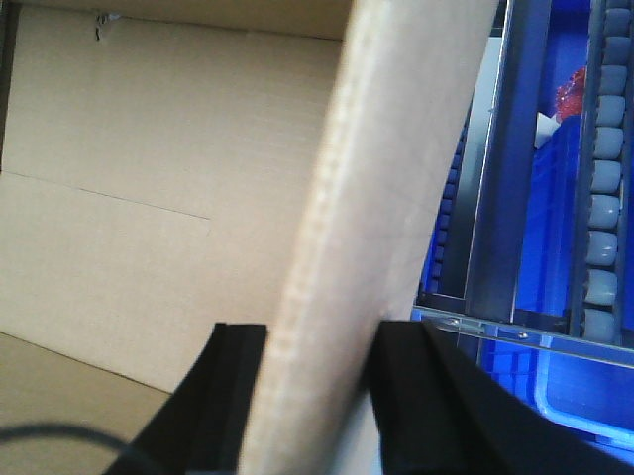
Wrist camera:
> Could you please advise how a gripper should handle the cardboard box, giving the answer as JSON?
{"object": "cardboard box", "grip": "firm but gentle", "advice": "Support it from below or hold opposite sides, and avoid crushing the cardboard."}
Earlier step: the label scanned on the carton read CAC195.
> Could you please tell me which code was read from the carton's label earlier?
CAC195
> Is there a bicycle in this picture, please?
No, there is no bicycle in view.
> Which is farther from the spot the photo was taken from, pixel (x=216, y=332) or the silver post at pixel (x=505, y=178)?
The silver post at pixel (x=505, y=178) is the farther one.
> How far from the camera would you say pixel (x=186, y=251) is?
It's 13 inches away.
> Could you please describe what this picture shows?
A close-up view shows a blurry pale bar and dark gripper parts in front of a brown cardboard box, with a metal frame, a row of grey rollers and blue plastic bins to the right.
